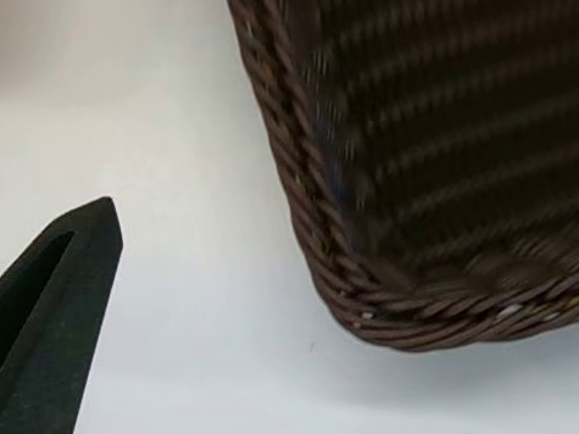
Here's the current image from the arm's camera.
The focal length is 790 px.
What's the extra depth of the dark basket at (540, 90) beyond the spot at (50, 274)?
233 mm
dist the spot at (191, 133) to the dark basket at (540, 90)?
157 mm
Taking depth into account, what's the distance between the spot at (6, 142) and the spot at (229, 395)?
156 mm
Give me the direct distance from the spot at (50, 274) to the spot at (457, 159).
256 mm
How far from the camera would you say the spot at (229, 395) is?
336 mm
